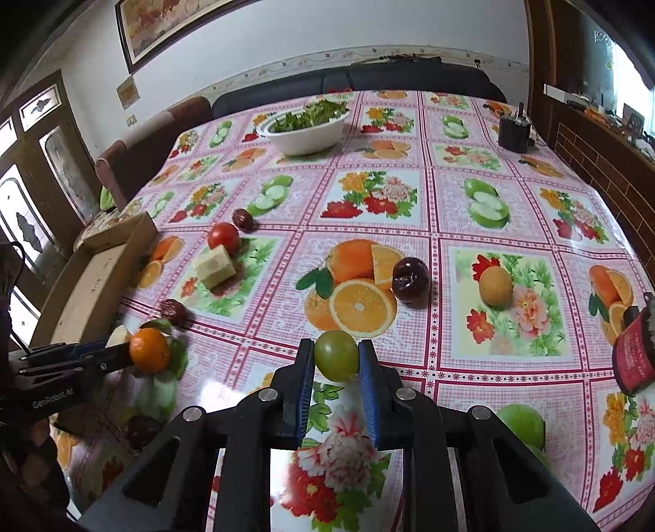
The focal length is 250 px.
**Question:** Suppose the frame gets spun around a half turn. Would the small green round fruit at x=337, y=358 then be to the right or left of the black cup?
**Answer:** right

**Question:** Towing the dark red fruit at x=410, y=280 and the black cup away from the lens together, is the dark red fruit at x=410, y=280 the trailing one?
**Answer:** yes

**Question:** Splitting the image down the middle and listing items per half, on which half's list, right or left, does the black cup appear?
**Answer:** right

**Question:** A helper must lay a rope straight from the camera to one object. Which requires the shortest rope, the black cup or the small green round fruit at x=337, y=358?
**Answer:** the small green round fruit

